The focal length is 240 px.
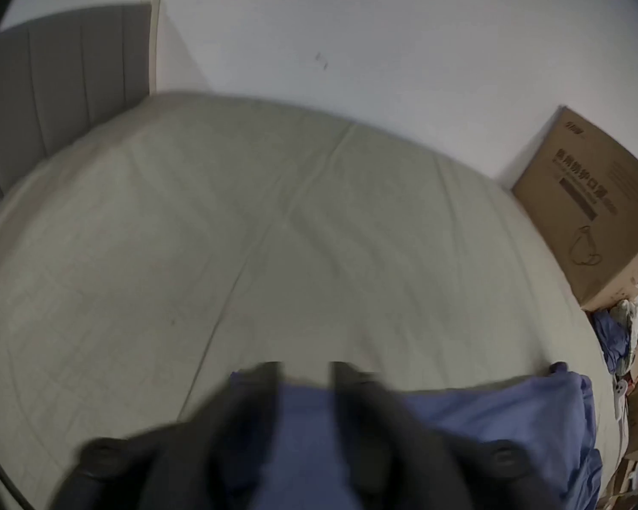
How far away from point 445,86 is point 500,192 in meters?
0.437

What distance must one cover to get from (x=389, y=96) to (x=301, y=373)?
0.825 meters

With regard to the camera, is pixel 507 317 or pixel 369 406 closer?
pixel 369 406

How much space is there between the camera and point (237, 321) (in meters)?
0.197

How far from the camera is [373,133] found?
2.161ft

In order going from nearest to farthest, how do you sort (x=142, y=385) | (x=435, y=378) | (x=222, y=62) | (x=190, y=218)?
(x=142, y=385) → (x=435, y=378) → (x=190, y=218) → (x=222, y=62)

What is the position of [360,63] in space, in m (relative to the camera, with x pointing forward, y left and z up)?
(0.597, -0.138, 0.596)

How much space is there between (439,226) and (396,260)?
158 millimetres

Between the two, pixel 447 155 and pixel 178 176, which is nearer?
pixel 178 176

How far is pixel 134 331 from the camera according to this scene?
0.159 meters

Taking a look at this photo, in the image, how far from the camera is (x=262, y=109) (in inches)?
23.00

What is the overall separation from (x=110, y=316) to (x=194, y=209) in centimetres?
16.1

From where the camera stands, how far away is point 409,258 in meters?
0.314

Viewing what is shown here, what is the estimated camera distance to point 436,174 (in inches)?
22.88

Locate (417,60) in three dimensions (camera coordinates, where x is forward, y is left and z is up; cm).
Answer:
(56.5, -32.1, 61.4)

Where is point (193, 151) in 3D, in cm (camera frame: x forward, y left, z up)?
(36.1, 21.6, 18.3)

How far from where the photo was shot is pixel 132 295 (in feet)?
0.586

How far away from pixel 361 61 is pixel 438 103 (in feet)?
0.974

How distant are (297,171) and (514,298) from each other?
438mm

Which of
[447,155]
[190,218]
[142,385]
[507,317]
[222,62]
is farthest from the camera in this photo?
[447,155]

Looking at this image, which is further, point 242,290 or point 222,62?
point 222,62

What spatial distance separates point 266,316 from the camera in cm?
20.8

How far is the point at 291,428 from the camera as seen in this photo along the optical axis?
151 mm
